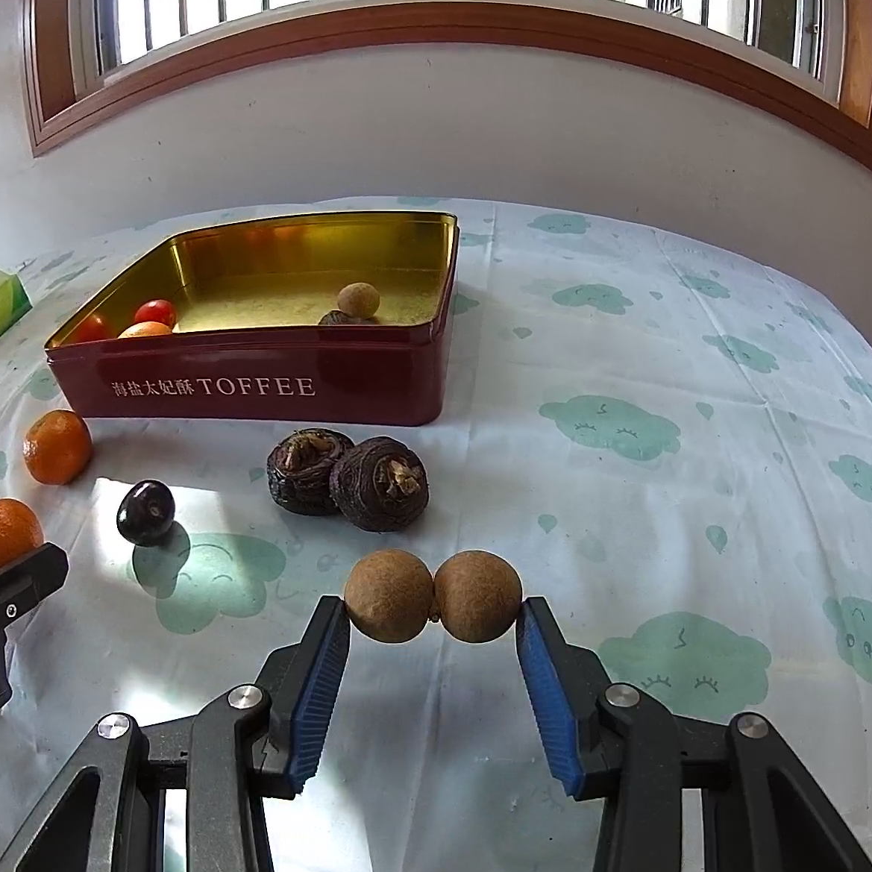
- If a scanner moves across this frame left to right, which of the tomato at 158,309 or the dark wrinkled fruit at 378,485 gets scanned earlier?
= the tomato
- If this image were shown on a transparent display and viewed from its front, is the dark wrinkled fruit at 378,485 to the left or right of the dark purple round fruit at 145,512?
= right
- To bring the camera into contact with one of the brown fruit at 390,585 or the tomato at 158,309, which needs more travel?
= the tomato
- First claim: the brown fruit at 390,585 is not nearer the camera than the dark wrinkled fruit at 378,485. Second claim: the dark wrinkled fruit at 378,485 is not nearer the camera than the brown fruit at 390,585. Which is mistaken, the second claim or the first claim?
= the first claim
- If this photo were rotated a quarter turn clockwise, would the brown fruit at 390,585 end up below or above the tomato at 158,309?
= below
